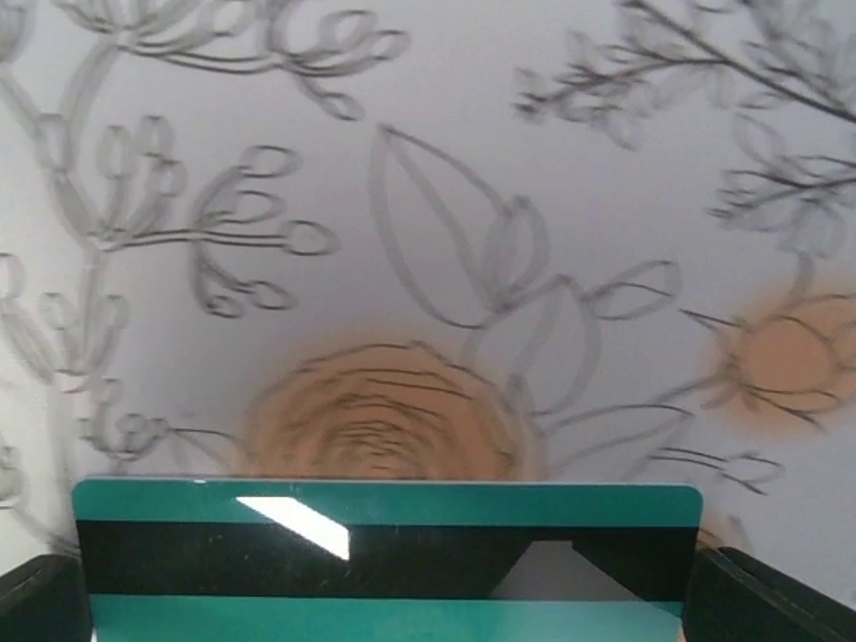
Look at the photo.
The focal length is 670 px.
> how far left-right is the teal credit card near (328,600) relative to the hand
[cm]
Left: 0.9 cm
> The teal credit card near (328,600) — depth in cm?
About 9.3 cm
